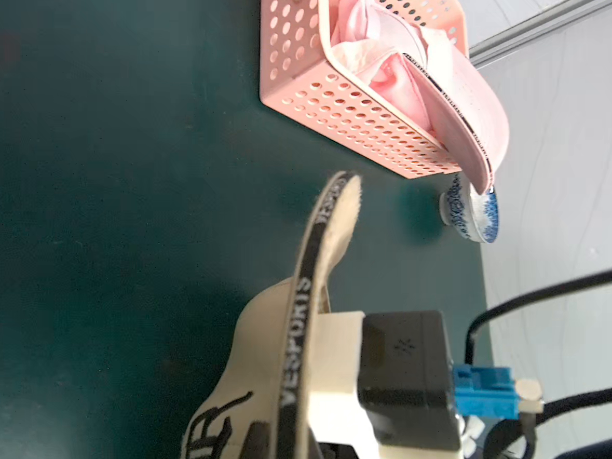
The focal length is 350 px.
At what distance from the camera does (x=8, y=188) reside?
164mm

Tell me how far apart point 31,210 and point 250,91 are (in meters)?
0.185

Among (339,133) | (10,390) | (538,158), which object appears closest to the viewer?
(10,390)

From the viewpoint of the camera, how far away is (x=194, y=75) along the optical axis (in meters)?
0.255

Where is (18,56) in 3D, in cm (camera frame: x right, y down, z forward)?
(-15.1, -8.5, 17.6)

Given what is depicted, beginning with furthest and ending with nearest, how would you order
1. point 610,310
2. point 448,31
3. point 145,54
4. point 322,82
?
1. point 610,310
2. point 448,31
3. point 322,82
4. point 145,54

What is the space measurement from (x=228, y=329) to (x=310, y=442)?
17.6 cm

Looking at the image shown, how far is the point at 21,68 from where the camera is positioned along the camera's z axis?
17.6cm

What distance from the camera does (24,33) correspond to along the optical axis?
179 millimetres

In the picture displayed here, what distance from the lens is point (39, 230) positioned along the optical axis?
171mm

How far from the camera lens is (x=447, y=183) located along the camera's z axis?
584mm

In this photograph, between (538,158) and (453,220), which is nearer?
(453,220)

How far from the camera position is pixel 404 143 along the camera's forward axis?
14.63 inches

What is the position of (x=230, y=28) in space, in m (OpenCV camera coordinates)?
(-0.063, -0.154, 0.289)

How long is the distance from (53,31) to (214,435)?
0.720 feet

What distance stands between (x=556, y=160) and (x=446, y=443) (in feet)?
2.301

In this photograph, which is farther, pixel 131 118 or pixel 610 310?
pixel 610 310

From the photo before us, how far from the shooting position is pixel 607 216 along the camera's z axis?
607 millimetres

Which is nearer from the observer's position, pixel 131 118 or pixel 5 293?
pixel 5 293

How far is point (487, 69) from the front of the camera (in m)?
0.755

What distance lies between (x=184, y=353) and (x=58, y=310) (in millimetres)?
77

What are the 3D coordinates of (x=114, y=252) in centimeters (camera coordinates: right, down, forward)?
(-11.3, 1.3, 19.6)

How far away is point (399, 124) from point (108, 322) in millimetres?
278
